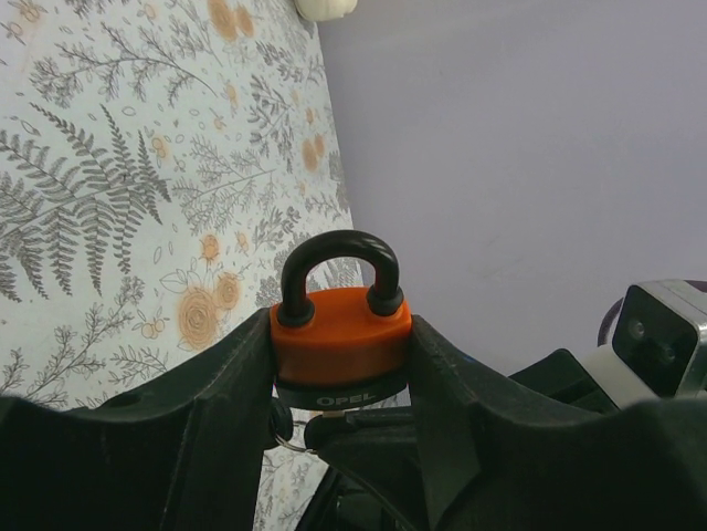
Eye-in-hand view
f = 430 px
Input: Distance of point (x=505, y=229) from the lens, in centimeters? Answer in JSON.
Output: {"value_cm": 61.7}
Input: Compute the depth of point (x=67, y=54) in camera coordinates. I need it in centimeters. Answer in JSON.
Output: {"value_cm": 23.4}
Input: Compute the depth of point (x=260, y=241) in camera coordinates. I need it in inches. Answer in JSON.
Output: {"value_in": 15.9}
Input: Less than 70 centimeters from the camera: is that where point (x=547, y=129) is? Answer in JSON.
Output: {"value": true}
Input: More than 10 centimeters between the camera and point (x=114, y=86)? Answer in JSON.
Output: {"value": true}
